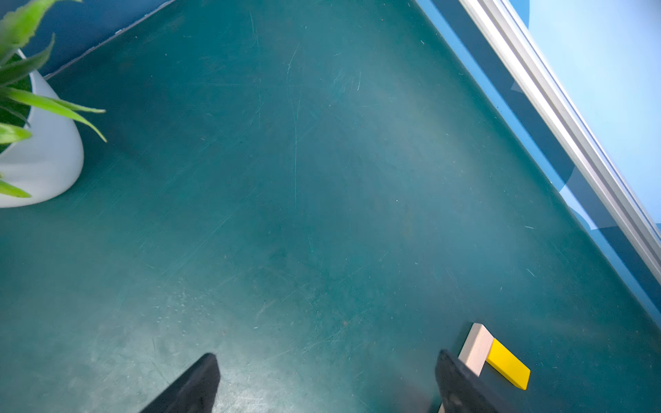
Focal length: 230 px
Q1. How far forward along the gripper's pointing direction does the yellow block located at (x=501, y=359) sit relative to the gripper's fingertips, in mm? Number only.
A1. 136

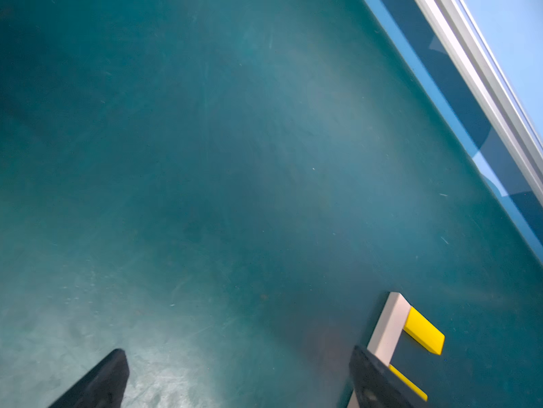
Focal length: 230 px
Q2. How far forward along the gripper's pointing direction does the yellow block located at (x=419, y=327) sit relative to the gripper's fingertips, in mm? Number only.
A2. 149

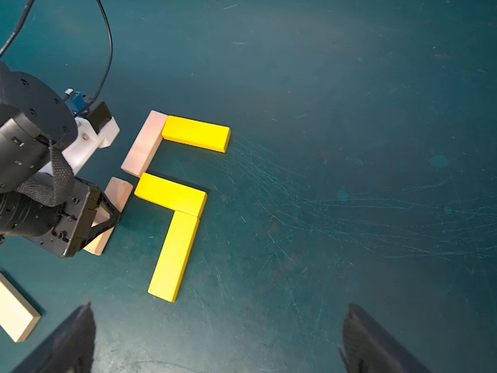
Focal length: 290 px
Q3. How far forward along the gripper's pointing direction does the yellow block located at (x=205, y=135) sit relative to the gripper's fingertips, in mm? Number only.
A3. 308

